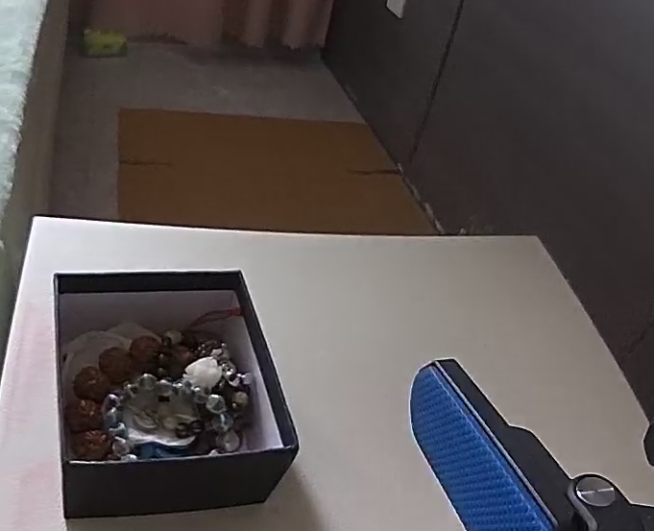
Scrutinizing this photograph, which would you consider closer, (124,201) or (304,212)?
(124,201)

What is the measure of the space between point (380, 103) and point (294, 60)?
447 millimetres

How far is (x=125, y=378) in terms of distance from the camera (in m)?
0.28

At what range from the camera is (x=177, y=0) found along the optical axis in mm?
1520

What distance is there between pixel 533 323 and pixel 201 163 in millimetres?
955

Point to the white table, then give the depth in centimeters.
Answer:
(398, 322), 41.3 centimeters

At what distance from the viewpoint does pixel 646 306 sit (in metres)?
0.76

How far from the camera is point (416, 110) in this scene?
1.34 meters

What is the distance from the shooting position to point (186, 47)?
1.69m

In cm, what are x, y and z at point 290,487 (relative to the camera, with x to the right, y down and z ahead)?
(-1.4, 11.7, 29.9)

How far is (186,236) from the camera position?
0.42 m

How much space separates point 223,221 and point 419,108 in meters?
0.54

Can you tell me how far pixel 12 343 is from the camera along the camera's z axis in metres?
0.30

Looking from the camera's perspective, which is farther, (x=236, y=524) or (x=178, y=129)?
(x=178, y=129)

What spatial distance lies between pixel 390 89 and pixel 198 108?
19.44 inches

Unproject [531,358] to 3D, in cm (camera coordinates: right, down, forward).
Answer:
(15.4, 7.0, 41.8)

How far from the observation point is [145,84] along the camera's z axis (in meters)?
1.46

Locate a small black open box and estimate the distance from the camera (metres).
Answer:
(172, 470), 0.233 metres

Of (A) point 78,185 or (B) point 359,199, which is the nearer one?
(A) point 78,185
